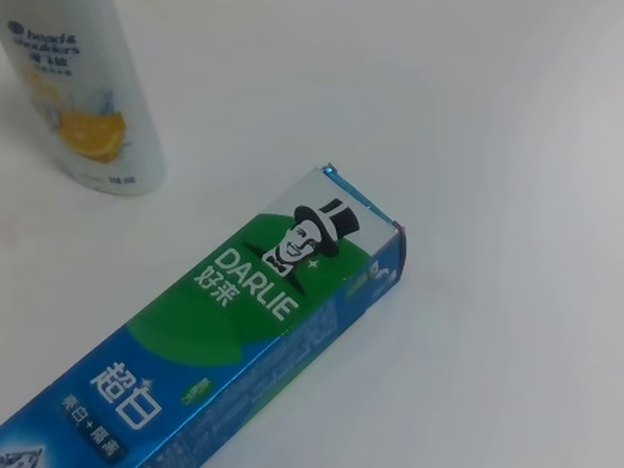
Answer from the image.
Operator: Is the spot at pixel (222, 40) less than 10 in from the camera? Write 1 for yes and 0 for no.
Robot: 0
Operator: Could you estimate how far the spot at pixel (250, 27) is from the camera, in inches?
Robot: 21.7 in.
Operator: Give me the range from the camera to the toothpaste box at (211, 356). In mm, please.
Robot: 370 mm.
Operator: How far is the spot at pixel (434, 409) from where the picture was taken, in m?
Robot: 0.398 m.
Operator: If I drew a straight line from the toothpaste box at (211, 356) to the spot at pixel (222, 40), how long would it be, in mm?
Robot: 250 mm.
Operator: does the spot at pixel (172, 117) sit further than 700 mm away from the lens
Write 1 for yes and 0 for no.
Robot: 0
